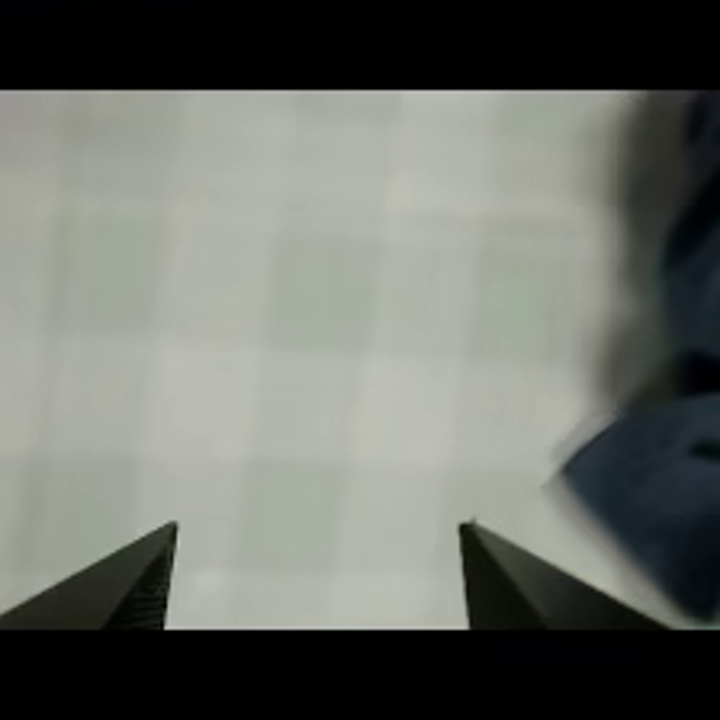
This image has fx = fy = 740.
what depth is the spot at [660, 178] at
The depth is 31.7 cm.

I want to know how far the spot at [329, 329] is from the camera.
It's 29.5 cm away.

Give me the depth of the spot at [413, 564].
30.3 cm or so.

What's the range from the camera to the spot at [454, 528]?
It's about 30.6 cm away.

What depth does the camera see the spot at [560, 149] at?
Close to 30.7 cm.

